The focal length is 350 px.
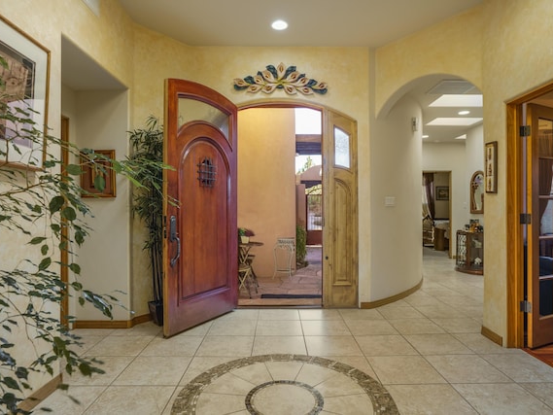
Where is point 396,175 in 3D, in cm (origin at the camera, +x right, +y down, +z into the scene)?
(157, -42, 461)

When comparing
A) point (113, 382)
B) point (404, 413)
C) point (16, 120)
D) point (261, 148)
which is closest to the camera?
point (16, 120)

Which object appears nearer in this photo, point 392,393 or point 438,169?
point 392,393

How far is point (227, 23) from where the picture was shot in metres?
3.66

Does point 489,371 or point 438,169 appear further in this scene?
point 438,169

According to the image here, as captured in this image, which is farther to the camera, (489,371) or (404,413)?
(489,371)

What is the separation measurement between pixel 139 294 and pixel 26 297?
167 cm

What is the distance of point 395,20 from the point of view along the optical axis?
11.8 feet

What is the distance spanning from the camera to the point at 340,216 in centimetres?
429

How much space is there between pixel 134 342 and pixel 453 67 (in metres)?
4.10

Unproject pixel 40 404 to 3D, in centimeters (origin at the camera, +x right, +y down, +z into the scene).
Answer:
(-150, 125, 225)

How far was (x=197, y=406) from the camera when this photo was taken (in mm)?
2180

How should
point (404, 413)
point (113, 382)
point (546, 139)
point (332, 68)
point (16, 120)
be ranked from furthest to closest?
point (332, 68), point (546, 139), point (113, 382), point (404, 413), point (16, 120)

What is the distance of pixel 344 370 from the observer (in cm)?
263

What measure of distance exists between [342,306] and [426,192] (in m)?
8.46

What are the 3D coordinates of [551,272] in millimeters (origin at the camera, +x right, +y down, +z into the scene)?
(2507, 593, 3174)

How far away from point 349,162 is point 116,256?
2.83 metres

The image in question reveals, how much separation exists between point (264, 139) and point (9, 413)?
591cm

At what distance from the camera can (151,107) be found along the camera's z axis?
12.6ft

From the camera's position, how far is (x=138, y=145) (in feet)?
12.2

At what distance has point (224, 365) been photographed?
2.72 meters

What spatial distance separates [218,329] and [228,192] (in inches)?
59.0

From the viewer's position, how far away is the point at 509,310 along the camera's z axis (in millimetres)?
3033
